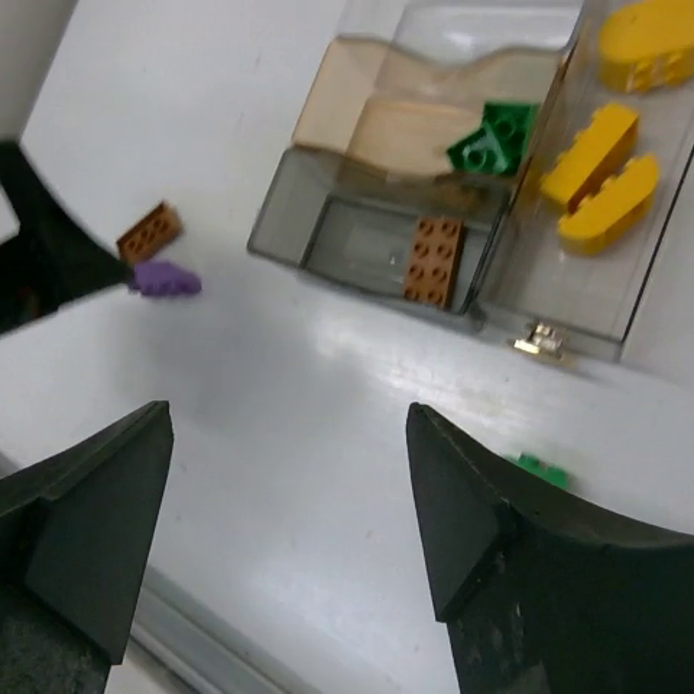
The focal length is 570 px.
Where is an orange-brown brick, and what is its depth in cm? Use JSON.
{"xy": [430, 273], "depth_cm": 37.9}
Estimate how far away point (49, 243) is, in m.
0.333
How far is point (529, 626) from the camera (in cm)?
6.6
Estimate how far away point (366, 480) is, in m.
0.386
